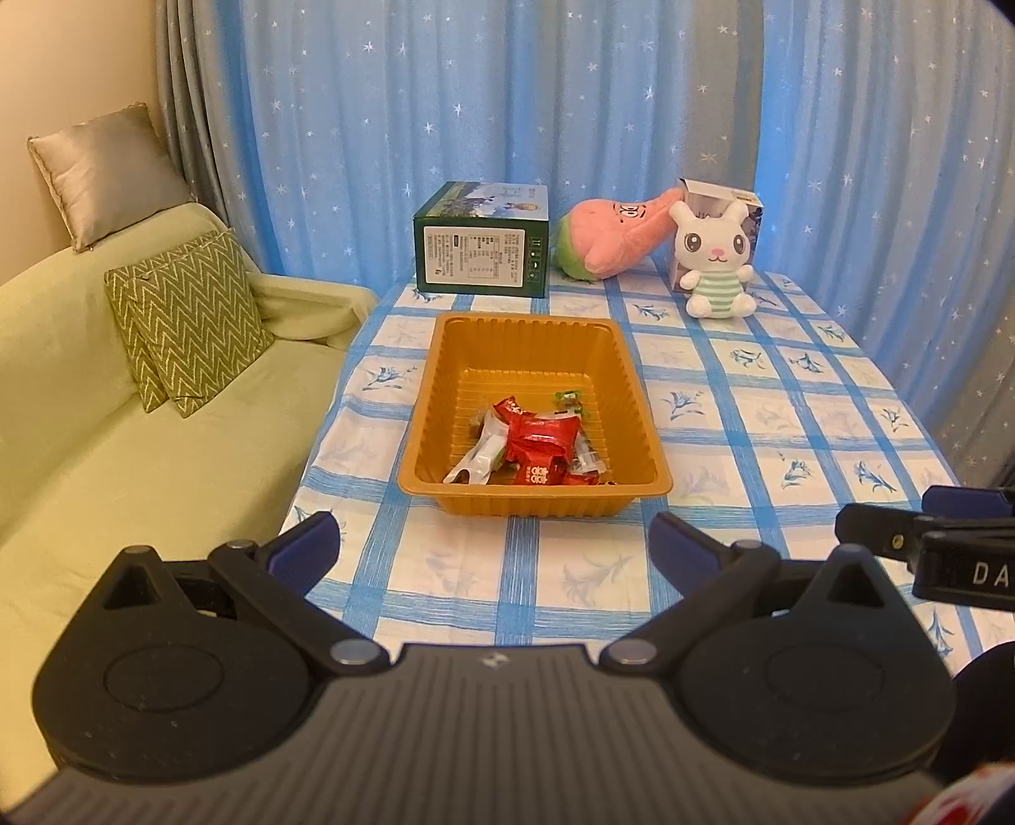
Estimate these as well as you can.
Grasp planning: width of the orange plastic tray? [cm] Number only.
21.3
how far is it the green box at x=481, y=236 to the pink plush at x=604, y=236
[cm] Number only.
20.0
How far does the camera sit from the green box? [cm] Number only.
67.1
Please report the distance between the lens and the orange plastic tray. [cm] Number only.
56.6
